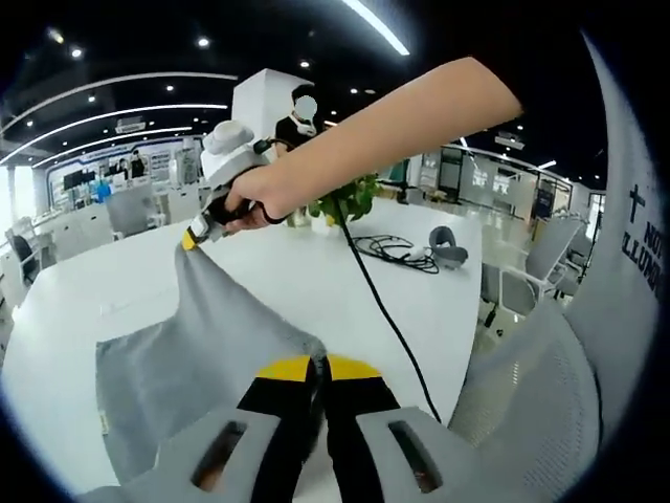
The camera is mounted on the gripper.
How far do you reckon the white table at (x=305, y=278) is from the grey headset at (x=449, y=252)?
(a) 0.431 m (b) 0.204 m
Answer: a
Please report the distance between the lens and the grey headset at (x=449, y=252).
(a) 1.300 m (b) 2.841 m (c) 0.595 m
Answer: c
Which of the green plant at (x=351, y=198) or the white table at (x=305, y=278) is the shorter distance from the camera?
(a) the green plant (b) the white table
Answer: b
